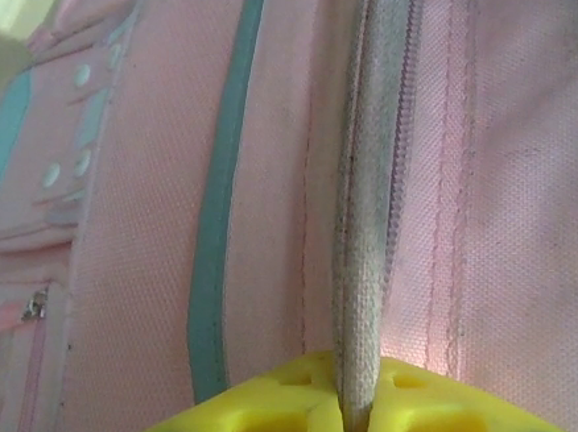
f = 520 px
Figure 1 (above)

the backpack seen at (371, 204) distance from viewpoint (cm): 8.4
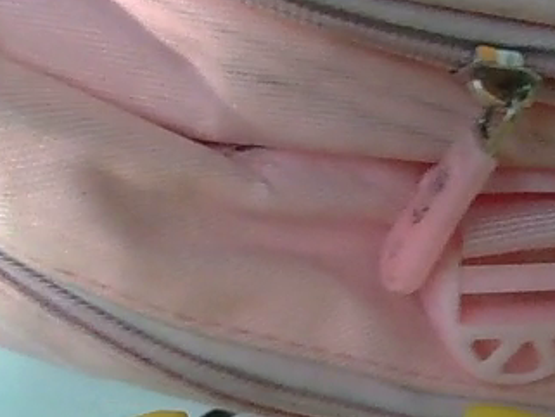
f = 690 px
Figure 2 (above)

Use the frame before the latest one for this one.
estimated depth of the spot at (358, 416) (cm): 7.2
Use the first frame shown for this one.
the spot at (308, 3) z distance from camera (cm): 13.3
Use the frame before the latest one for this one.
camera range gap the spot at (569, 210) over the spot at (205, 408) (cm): 2.6
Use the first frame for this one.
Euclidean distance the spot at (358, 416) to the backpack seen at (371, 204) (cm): 3.2
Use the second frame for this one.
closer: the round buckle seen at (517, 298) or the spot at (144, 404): round buckle seen at (517, 298)
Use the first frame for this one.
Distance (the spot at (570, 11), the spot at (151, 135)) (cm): 11.8
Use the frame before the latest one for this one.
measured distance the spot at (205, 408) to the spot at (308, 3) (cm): 10.2
